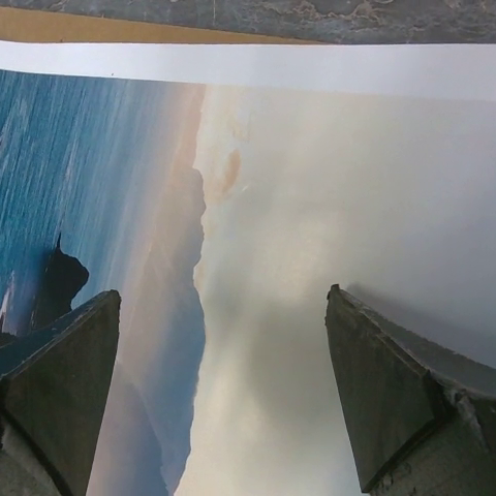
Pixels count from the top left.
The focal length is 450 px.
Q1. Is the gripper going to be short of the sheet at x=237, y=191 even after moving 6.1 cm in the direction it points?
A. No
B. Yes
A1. A. No

